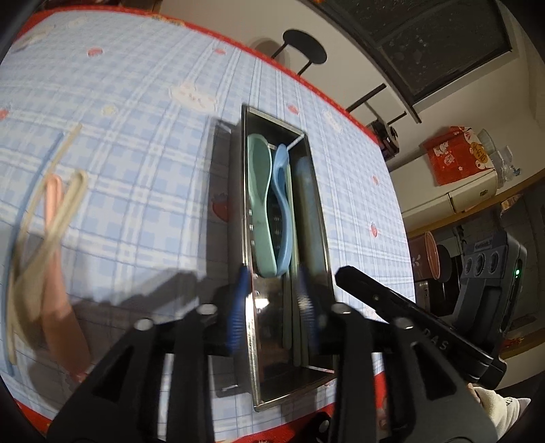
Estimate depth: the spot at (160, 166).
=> About 0.169 m
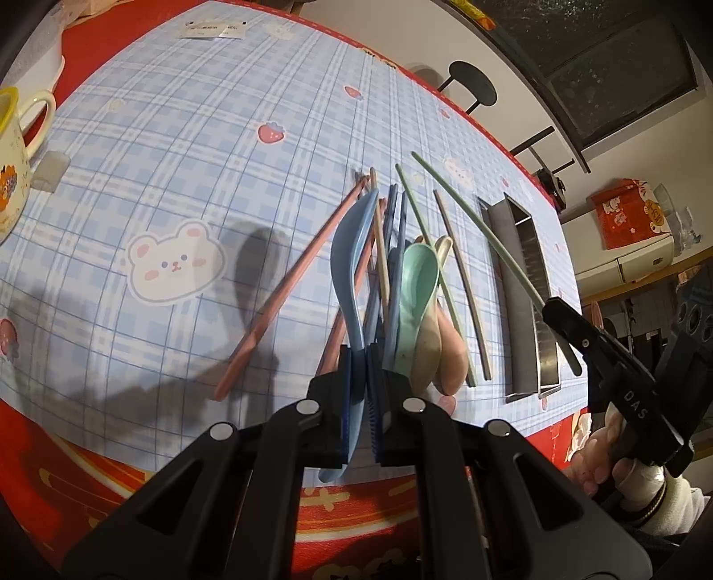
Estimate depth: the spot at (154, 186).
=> About 0.144 m
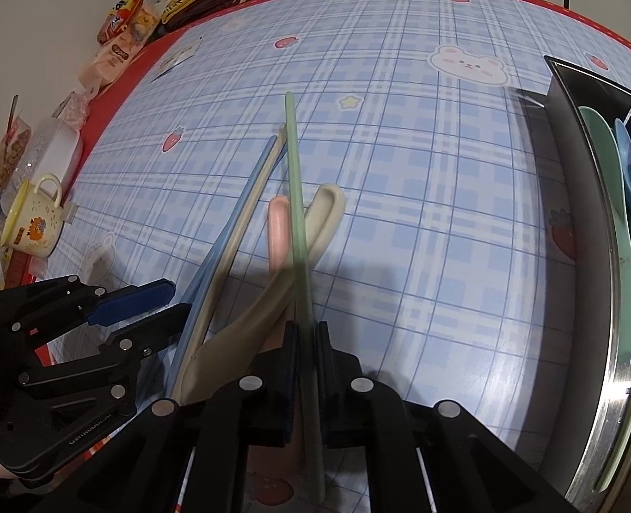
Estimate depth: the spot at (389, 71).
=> About 0.181 m
